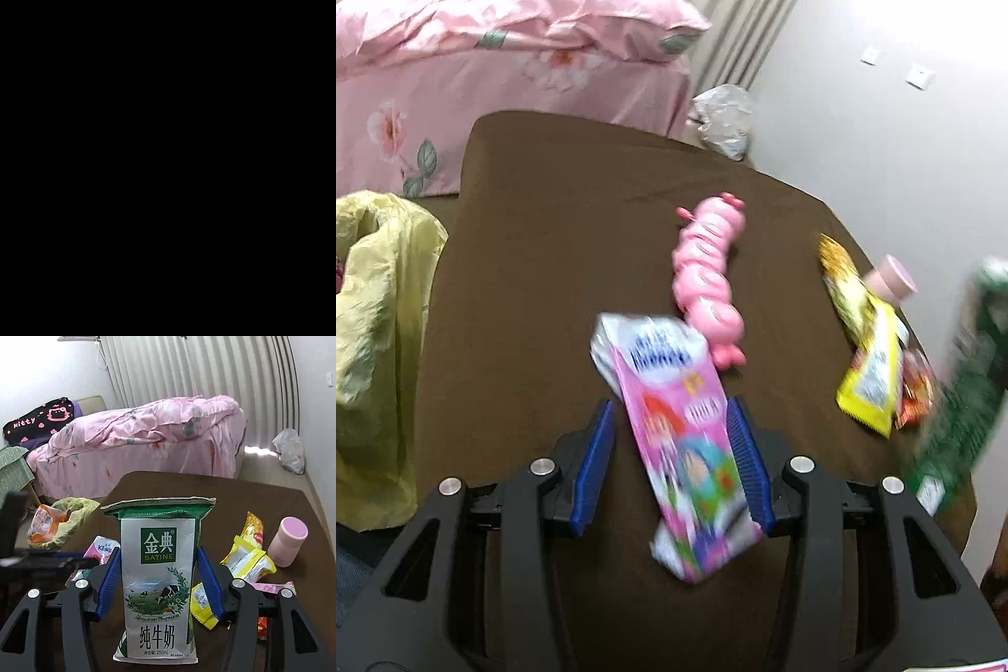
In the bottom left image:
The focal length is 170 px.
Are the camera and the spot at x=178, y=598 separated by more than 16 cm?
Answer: No
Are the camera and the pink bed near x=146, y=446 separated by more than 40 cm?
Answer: Yes
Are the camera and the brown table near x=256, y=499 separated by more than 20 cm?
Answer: Yes
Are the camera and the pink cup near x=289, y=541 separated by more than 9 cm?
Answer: Yes
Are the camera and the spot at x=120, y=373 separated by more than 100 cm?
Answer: Yes
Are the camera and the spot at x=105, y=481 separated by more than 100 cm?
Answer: No
